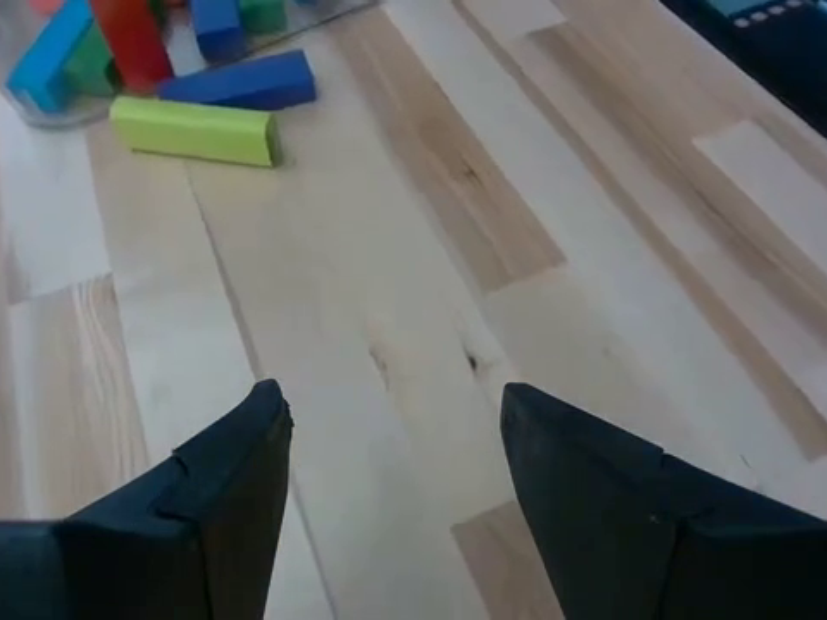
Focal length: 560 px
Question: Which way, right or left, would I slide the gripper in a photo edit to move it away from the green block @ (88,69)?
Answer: Right.

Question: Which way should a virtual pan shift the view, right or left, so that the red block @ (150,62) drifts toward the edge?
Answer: Right.

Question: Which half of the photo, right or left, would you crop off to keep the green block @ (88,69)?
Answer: Right.

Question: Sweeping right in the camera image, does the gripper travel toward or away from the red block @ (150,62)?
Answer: Away from.

